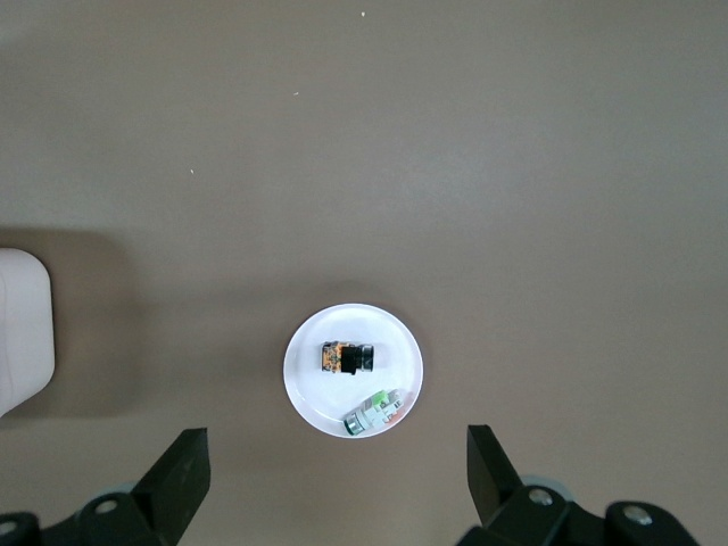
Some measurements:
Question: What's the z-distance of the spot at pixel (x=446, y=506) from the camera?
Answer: 0.620 m.

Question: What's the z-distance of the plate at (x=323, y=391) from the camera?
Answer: 0.600 m.

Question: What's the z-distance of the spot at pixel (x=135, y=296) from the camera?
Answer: 0.582 m.

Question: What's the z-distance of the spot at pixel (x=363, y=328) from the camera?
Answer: 0.589 m.

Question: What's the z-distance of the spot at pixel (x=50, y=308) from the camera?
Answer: 0.570 m.

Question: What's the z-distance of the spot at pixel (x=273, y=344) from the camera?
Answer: 0.592 m.

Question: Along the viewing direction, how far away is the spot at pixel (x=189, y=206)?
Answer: Looks like 0.570 m.

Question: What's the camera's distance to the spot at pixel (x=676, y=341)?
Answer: It's 0.595 m away.

